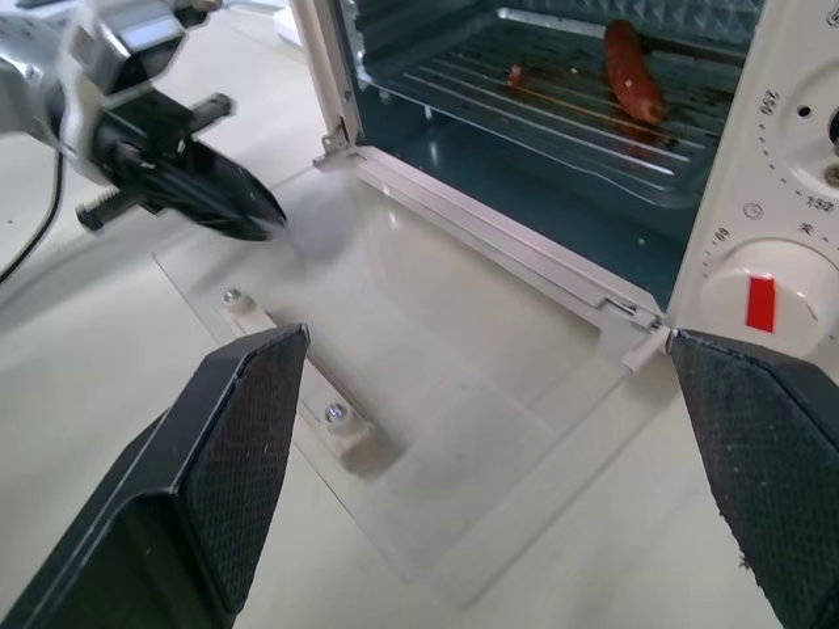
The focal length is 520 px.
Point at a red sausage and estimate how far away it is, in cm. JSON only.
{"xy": [633, 72], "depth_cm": 28.4}
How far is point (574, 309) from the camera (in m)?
0.255
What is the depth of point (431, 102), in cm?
32.8
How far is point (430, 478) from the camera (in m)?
0.227
